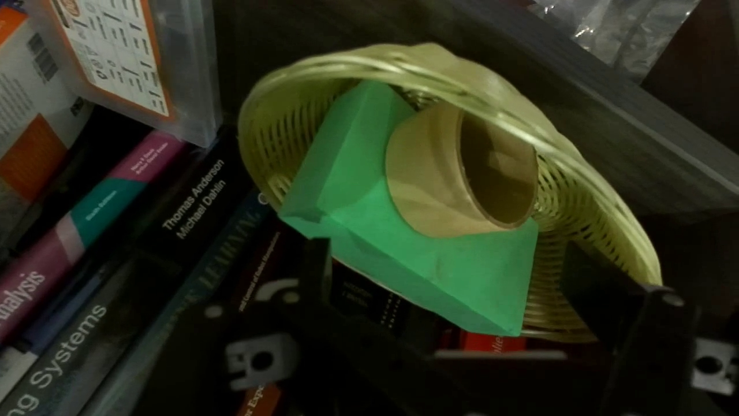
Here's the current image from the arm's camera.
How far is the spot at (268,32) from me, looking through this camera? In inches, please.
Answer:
8.6 in.
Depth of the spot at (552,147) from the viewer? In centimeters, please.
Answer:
13.8 cm.
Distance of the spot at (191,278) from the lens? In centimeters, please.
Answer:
26.0 cm.
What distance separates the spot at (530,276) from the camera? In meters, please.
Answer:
0.253 m.
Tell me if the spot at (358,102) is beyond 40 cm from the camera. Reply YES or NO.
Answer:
NO.
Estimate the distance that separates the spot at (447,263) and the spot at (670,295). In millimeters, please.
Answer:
105 mm.
